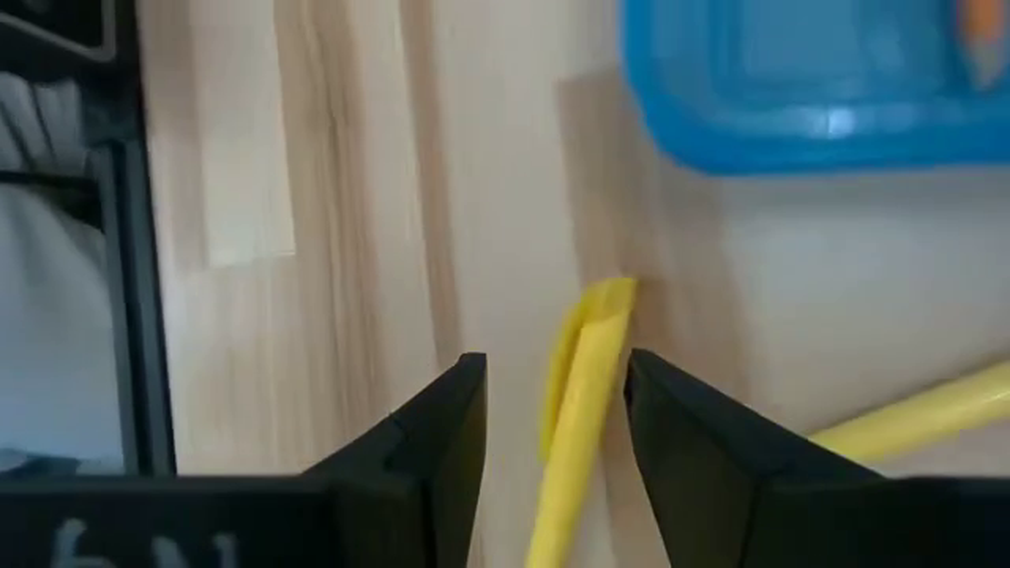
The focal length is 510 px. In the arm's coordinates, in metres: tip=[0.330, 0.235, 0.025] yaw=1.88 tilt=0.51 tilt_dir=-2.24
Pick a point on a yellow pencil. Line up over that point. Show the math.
Yellow pencil: pixel (576, 401)
Going straight down, the gripper lands at: (571, 367)
Error right in the image ≈ 0.002 m
Error up in the image ≈ -0.008 m
Image right, in the arm's axes = (cos(yaw), sin(yaw)) = (cos(1.88), sin(1.88)) = (-0.304, 0.953)
Image up, in the arm's axes = (-sin(yaw), cos(yaw)) = (-0.953, -0.304)
Move = error right × image right + error up × image up = 0.002 × (-0.304, 0.953) + (-0.008) × (-0.953, -0.304) = (0.007, 0.004) m
Goal = tip + move = (0.330, 0.235) + (0.007, 0.004) = (0.337, 0.239) m
Length of the move = √(0.007² + 0.004²) = 0.008 m
Lined up to begin with (within 0.02 m)? 0.008 < 0.02, so yes
